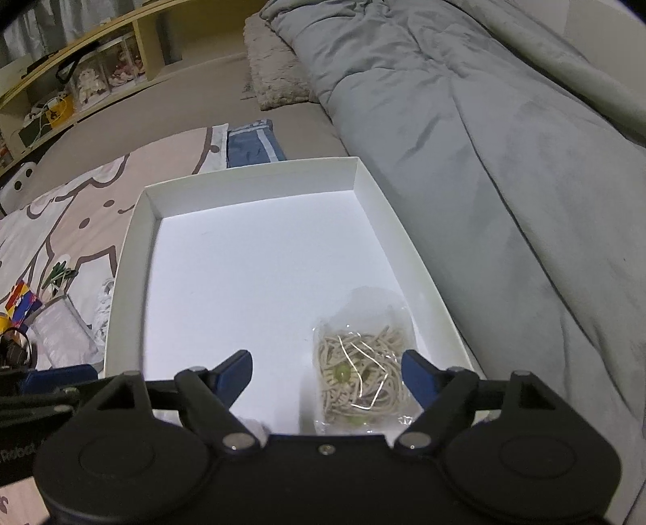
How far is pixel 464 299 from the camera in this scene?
0.235 metres

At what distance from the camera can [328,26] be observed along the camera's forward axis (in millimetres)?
430

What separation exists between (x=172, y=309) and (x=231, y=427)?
0.829 ft

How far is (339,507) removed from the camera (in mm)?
39

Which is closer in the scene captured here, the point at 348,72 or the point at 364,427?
the point at 364,427

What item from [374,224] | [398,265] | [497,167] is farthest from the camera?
[374,224]

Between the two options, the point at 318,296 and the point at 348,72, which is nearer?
the point at 318,296

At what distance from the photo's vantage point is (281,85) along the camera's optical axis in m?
0.547

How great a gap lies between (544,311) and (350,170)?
0.276 m

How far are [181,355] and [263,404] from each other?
0.091 meters

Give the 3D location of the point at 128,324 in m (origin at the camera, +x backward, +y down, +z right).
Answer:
(-0.230, 0.041, -0.184)

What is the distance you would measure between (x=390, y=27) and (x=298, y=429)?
0.646m

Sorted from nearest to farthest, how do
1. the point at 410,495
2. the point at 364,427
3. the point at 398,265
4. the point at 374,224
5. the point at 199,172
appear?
the point at 410,495 → the point at 364,427 → the point at 398,265 → the point at 374,224 → the point at 199,172

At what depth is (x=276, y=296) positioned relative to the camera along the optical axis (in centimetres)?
28.6

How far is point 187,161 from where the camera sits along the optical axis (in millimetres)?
408

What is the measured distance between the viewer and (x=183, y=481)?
0.040m

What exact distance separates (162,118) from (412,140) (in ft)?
2.023

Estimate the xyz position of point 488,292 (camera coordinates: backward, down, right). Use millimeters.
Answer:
(-221, 10, 129)

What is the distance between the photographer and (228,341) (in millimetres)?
256

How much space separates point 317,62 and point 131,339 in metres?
0.518

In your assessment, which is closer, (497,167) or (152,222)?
(497,167)

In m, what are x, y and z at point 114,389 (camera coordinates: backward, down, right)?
(-0.066, 0.032, -0.062)

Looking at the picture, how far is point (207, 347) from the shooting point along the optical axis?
0.253 metres
